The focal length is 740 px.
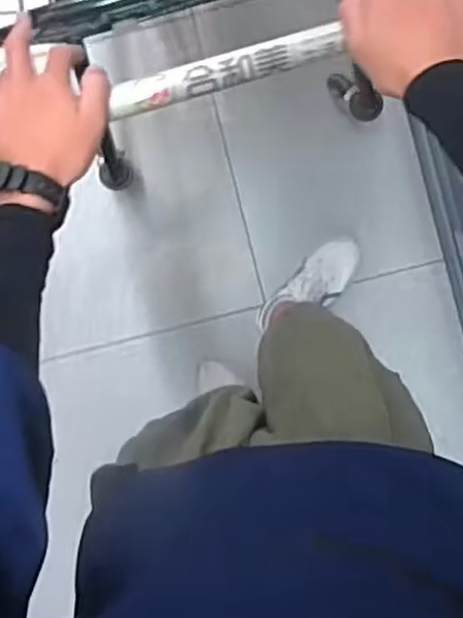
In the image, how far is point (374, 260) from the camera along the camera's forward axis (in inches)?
61.17

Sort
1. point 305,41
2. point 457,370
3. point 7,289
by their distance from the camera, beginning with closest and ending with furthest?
point 7,289, point 305,41, point 457,370

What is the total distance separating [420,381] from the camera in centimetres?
155.3

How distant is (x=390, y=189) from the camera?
1.509 meters

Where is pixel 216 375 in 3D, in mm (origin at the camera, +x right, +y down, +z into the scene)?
(-32, 142, 1593)

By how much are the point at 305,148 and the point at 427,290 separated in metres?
0.392

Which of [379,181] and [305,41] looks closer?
[305,41]

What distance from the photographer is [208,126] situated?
153.8cm

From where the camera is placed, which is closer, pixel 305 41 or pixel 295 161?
pixel 305 41

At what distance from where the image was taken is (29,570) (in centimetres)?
42.4

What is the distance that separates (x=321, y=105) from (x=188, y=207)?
0.351 m

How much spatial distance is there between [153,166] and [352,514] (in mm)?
1100

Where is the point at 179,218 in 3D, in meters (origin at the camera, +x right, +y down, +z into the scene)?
(-0.112, -0.196, 1.584)

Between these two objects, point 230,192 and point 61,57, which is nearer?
point 61,57

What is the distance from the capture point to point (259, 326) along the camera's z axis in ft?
4.989

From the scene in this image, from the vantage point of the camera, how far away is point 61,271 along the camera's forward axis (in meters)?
1.577

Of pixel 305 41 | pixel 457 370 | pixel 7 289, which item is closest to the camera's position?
pixel 7 289

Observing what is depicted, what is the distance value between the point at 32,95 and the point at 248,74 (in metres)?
0.167

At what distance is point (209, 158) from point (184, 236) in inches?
6.86

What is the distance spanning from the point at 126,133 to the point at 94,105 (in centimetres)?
100.8

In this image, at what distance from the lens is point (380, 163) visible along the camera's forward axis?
1504mm

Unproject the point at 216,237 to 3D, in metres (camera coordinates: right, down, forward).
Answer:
(-0.032, -0.156, 1.588)

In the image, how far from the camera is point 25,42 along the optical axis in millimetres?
578
